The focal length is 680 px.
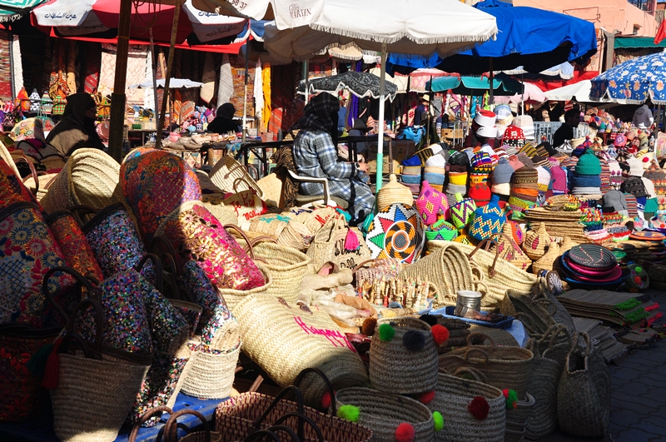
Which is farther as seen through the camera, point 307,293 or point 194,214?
point 307,293

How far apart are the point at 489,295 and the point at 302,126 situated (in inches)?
113

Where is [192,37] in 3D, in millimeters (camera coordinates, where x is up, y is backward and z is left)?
(2513, -9266, 1916)

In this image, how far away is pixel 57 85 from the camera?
1278 centimetres

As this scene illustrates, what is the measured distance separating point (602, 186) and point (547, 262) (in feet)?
9.53

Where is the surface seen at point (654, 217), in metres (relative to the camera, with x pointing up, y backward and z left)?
(0.05, -9.17, -4.35)

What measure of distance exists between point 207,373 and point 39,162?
3519 mm

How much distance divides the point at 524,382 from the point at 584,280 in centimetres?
303

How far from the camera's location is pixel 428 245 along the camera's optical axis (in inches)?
232

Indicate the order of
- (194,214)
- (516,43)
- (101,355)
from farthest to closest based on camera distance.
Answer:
1. (516,43)
2. (194,214)
3. (101,355)

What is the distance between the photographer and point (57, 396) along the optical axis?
7.45ft

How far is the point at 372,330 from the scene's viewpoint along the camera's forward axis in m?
3.46

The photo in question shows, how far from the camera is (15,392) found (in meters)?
2.38

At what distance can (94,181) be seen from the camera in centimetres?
369

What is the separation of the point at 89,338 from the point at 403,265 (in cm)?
341

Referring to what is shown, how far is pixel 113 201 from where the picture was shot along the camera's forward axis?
3.64 metres

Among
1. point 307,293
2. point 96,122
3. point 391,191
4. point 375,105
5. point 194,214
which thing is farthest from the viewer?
point 375,105

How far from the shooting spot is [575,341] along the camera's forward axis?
3771mm

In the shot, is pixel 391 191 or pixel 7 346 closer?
pixel 7 346

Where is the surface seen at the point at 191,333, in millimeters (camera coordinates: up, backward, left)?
(-428, -2584, 537)

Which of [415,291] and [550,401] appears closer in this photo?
[550,401]

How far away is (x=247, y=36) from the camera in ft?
34.8

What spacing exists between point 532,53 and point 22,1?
6.50m
